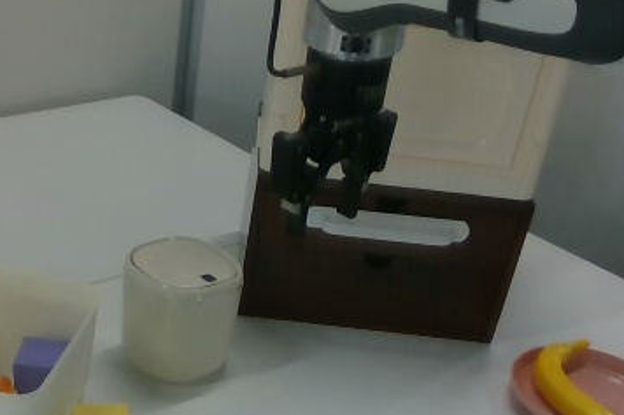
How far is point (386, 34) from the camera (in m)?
0.891
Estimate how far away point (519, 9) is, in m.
0.674
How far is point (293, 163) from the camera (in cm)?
94.5
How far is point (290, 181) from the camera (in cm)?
95.4
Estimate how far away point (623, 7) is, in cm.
63.5
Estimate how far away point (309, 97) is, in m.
0.944
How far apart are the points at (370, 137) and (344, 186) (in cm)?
5.3
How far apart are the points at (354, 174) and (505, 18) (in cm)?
34.8
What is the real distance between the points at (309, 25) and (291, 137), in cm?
9.5
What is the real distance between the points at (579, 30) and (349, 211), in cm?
40.2
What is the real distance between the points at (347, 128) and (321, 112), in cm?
4.4
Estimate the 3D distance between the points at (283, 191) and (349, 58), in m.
0.129
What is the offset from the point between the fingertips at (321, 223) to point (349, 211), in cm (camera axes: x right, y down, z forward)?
2.9, -1.3, 1.1
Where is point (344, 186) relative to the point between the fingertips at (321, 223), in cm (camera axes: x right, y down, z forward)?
2.3, -3.7, 0.7
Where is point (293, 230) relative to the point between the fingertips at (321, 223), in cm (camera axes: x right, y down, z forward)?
-3.1, 1.1, -3.4
